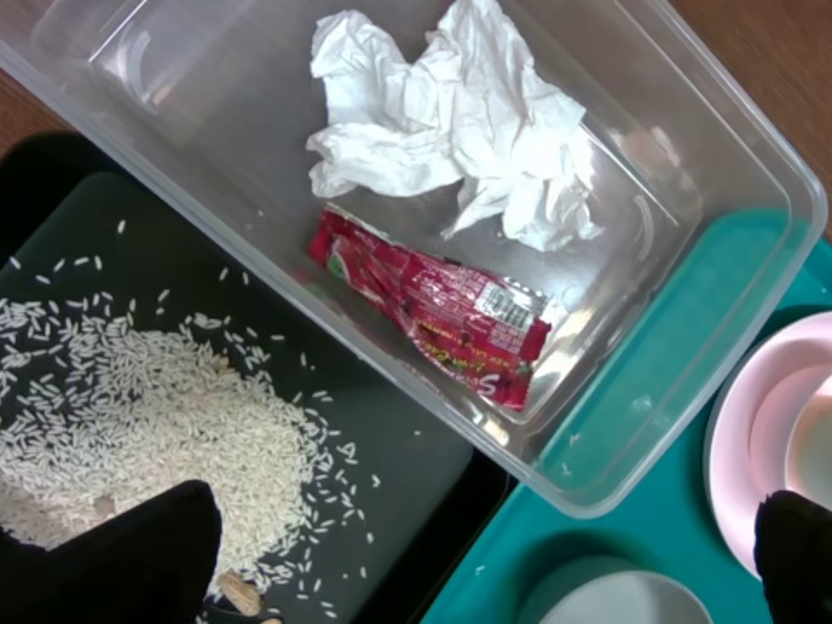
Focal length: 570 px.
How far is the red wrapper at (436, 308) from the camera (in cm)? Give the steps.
Real span ≈ 13.1 cm
Edge pixels: (310, 246), (537, 359)
Span in the image = √((537 - 310)² + (359 - 246)²) = 254 px
Depth = focal length · real span / span in the image = 570 · 13.1 / 254 = 29.4 cm
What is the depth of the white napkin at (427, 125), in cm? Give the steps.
Real span ≈ 12.0 cm
Edge pixels: (330, 125), (579, 125)
Span in the image = 579 - 330 = 249 px
Depth = focal length · real span / span in the image = 570 · 12.0 / 249 = 27.5 cm
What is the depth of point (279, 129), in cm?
29.0
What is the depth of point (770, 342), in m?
0.345
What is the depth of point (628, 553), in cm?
35.4
